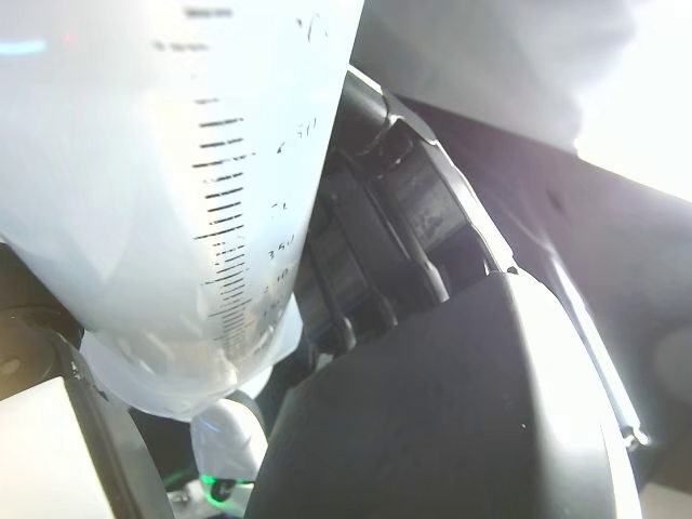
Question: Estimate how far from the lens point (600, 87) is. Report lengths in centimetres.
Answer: Roughly 32.4 cm

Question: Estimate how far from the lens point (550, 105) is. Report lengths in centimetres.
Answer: Roughly 35.5 cm

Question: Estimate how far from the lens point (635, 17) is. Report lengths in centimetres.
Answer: Roughly 27.7 cm

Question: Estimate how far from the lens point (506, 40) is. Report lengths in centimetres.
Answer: Roughly 32.9 cm

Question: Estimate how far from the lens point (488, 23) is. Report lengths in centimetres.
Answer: Roughly 32.4 cm

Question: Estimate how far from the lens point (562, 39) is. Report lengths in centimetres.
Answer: Roughly 30.9 cm

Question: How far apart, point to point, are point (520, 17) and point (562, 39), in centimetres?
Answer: Roughly 4.2 cm

